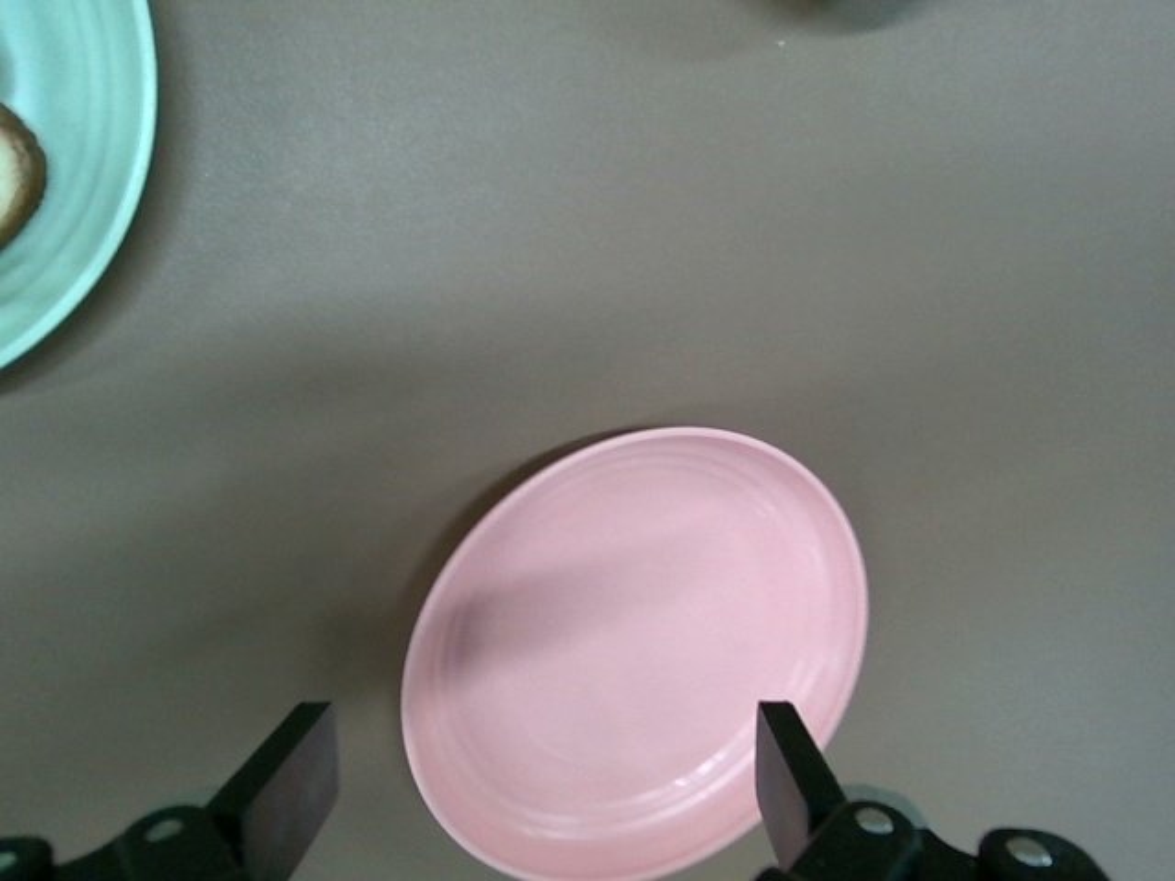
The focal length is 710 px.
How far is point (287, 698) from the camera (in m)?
0.258
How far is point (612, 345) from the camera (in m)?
0.269
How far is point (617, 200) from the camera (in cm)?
25.7
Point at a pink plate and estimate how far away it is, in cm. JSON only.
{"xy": [667, 582], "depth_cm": 30.0}
